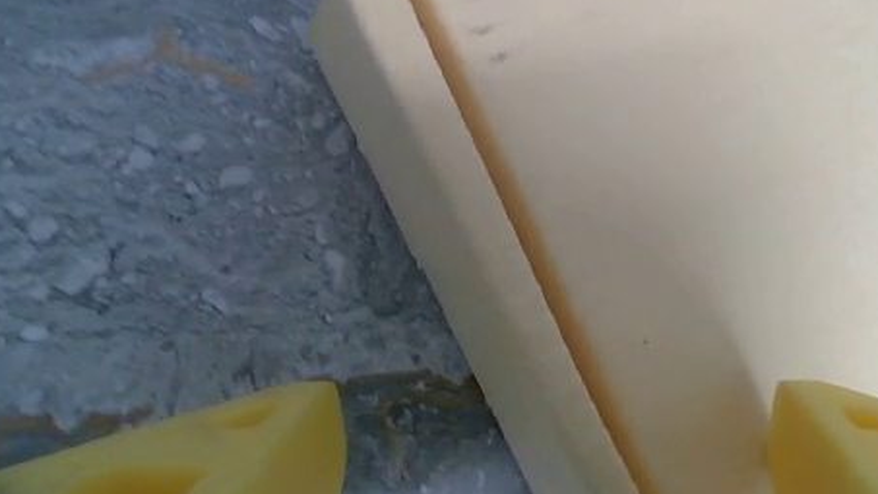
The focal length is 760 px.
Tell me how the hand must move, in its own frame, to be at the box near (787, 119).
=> Right: 0.031 m; up: 0.030 m; forward: 0.026 m
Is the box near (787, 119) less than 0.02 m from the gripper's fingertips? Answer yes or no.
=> No
